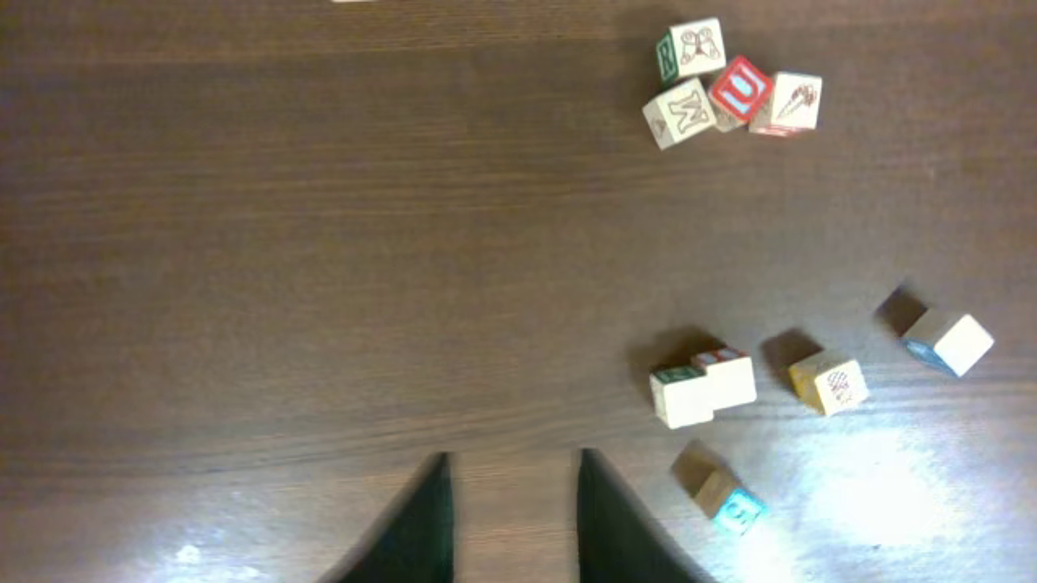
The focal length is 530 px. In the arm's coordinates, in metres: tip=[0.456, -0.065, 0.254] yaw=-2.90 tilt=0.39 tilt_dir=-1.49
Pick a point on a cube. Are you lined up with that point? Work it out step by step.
Cube: pixel (948, 340)
Where the gripper would land: (492, 313)
Error right in the image ≈ 0.302 m
Error up in the image ≈ -0.013 m
Image right, in the arm's axes = (cos(yaw), sin(yaw)) = (cos(-2.90), sin(-2.90)) = (-0.971, -0.239)
Image up, in the arm's axes = (-sin(yaw), cos(yaw)) = (0.239, -0.971)
Move = error right × image right + error up × image up = 0.302 × (-0.971, -0.239) + (-0.013) × (0.239, -0.971) = (-0.296, -0.060) m
Target = tip + move = (0.456, -0.065) + (-0.296, -0.060) = (0.160, -0.125) m
Length of the move = √((-0.296)² + (-0.060)²) = 0.302 m
Lined up (within 0.02 m)? 0.302 ≥ 0.02, so no
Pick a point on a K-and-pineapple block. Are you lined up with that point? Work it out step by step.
K-and-pineapple block: pixel (689, 49)
Where the gripper would land: (492, 313)
Error right in the image ≈ 0.116 m
Error up in the image ≈ 0.166 m
Image right, in the arm's axes = (cos(yaw), sin(yaw)) = (cos(-2.90), sin(-2.90)) = (-0.971, -0.239)
Image up, in the arm's axes = (-sin(yaw), cos(yaw)) = (0.239, -0.971)
Move = error right × image right + error up × image up = 0.116 × (-0.971, -0.239) + 0.166 × (0.239, -0.971) = (-0.073, -0.189) m
Target = tip + move = (0.456, -0.065) + (-0.073, -0.189) = (0.383, -0.254) m
Length of the move = √((-0.073)² + (-0.189)²) = 0.203 m
Lined up (within 0.02 m)? 0.203 ≥ 0.02, so no
